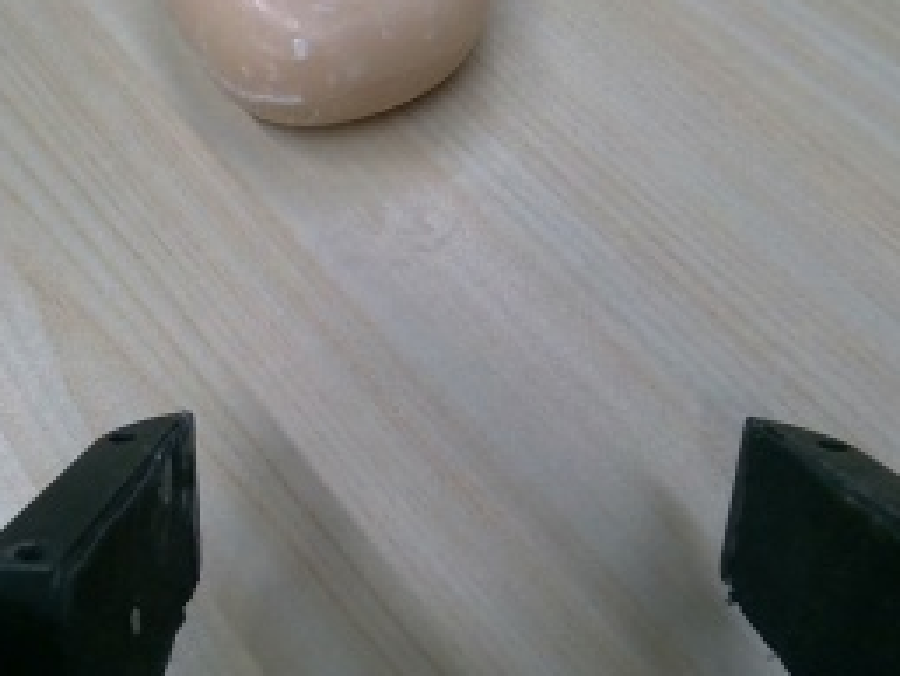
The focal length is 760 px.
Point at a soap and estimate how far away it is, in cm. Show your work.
Position in the image: (327, 40)
Edges: (204, 56), (471, 56)
Apparent size = 471 − 204 = 267 px
Real size ≈ 4.5 cm
Distance from the camera = focal length × real size ÷ apparent size = 760 × 4.5 ÷ 267 = 12.8 cm
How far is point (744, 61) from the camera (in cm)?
13.7
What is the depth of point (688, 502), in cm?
11.6
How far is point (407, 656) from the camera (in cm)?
11.2
